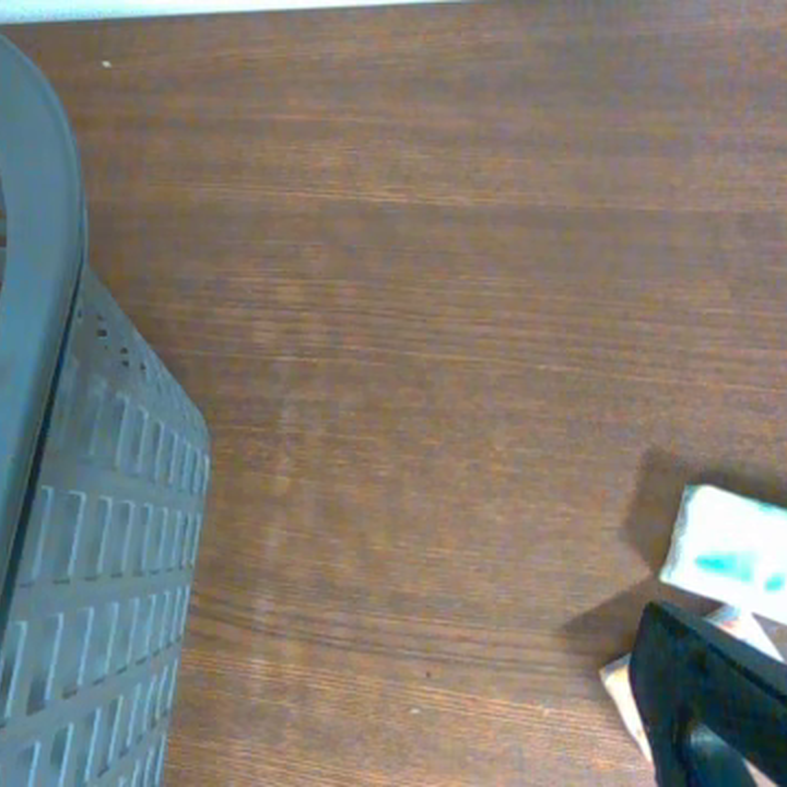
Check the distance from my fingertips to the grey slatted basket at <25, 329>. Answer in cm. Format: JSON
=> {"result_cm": 9.3}
